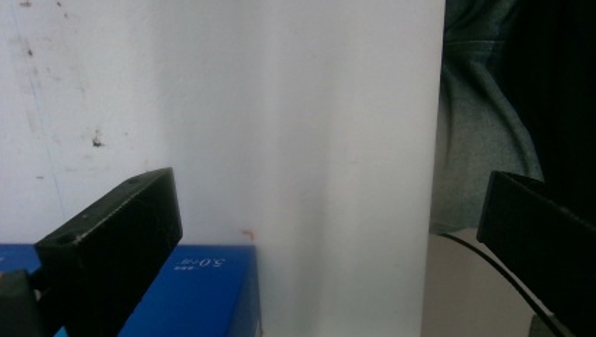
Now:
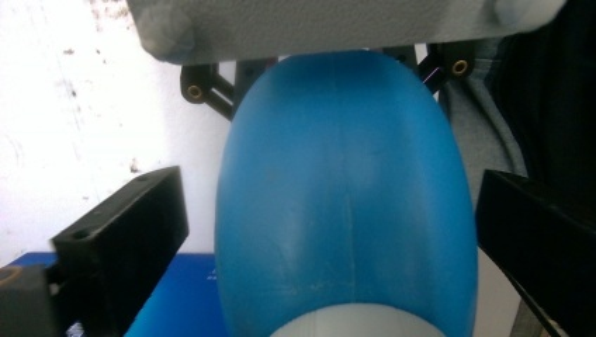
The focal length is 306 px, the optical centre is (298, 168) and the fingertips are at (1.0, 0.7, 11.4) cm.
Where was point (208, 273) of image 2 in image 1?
[176, 263]
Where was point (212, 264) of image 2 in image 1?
[184, 254]
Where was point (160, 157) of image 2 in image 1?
[127, 129]
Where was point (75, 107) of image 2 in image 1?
[31, 69]
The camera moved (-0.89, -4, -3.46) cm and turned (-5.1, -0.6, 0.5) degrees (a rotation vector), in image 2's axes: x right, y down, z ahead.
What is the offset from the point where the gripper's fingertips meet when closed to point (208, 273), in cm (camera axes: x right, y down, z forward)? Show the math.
Match in image 1: (176, 263)
Lens distortion: small
With the camera's turn undone = (176, 263) rotated by (5.1, 0.6, -0.5) degrees = (183, 235)
Shift in y = 235 − 273 = -38 px
Pixels from centre = 235 − 168 = 67 px
Depth = (focal length × move down − pixels from centre × move ahead) ÷ shift = (306 × (-4) − 67 × (-3.46)) ÷ (-38) = (-1224 − (-231.82)) ÷ (-38) = -992.18 ÷ (-38) = 26.1 cm
Right of the camera = (x − centre x) × depth ÷ focal length = (208 − 298) × 26.1 ÷ 306 = -7.7 cm
Down from the camera = (y − centre y) × depth ÷ focal length = (273 − 168) × 26.1 ÷ 306 = 9.0 cm
Offset = (right, down, depth) − fingertips = (-7.7, 9.0, 26.1) − (1.0, 0.7, 11.4) = (-8.7, 8.3, 14.7) cm
Between the fingers? no
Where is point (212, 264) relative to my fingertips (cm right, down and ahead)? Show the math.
Match in image 1: (184, 254)
Lens distortion: small
With the camera's turn undone = (184, 254) rotated by (5.1, 0.6, -0.5) degrees = (191, 226)
Shift in y = 226 − 264 = -38 px
Pixels from centre = 226 − 168 = 58 px
Depth = (focal length × move down − pixels from centre × move ahead) ÷ shift = (306 × (-4) − 58 × (-3.46)) ÷ (-38) = (-1224 − (-200.68)) ÷ (-38) = -1023.32 ÷ (-38) = 26.9 cm
Right of the camera = (x − centre x) × depth ÷ focal length = (212 − 298) × 26.9 ÷ 306 = -7.6 cm
Down from the camera = (y − centre y) × depth ÷ focal length = (264 − 168) × 26.9 ÷ 306 = 8.4 cm
Offset = (right, down, depth) − fingertips = (-7.6, 8.4, 26.9) − (1.0, 0.7, 11.4) = (-8.6, 7.7, 15.5) cm
Between the fingers? no
